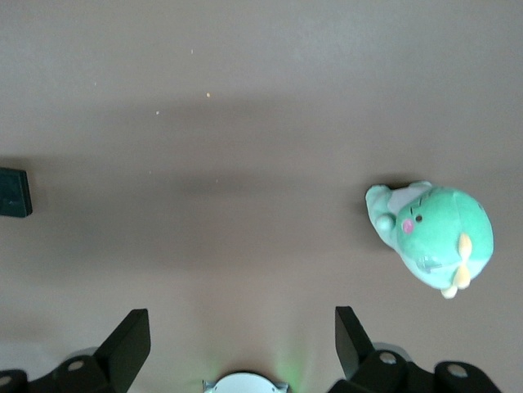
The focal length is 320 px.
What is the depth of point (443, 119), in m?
0.46
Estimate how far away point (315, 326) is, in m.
0.62
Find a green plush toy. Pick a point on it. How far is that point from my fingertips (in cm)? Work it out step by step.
Where the fingertips would meet: pixel (242, 313), depth ≈ 16.4 cm
Green plush toy: pixel (438, 228), depth ≈ 34.8 cm
Forward = object depth − fingertip depth = 34.8 − 16.4 = 18.4 cm
Right of the fingertips ≈ 20.5 cm
Down from the fingertips ≈ -2.5 cm
Straight-line distance = √(forward² + right² + down²) = √(18.4² + 20.5² + (-2.5)²) = 27.7 cm
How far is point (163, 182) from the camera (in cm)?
51.9
